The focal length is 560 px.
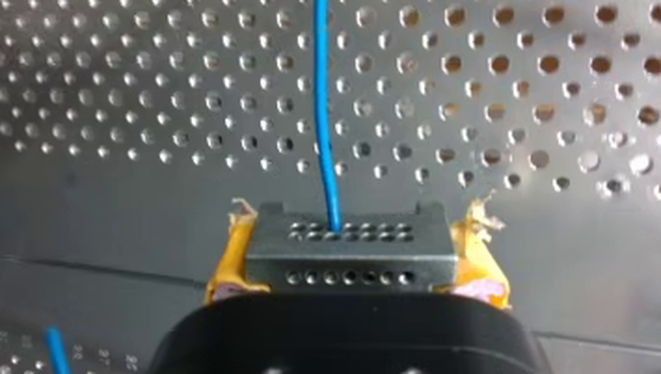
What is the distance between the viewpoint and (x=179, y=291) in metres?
0.32

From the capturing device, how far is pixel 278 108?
279 millimetres

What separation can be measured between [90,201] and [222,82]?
0.366ft

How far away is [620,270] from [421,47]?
131 millimetres

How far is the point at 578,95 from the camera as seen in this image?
0.767 ft

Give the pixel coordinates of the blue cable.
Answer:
[324, 93]

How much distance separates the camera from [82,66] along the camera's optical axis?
12.41 inches

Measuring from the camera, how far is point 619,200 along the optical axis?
0.768 feet

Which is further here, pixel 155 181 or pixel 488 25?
pixel 155 181

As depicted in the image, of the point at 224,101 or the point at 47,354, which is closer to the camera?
the point at 224,101

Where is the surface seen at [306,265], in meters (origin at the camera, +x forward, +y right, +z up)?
(0.112, -0.005, -0.016)

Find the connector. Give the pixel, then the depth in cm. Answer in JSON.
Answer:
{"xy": [347, 240], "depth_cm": 11.6}

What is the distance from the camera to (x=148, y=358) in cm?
33.1

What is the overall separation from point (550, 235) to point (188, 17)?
0.672 feet

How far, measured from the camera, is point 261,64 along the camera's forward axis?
279mm

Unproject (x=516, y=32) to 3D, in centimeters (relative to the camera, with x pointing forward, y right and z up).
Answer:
(23.8, 7.9, 6.6)

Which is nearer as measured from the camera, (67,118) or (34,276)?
(67,118)

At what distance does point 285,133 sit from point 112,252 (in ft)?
0.43

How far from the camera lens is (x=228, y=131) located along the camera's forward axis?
0.29 metres
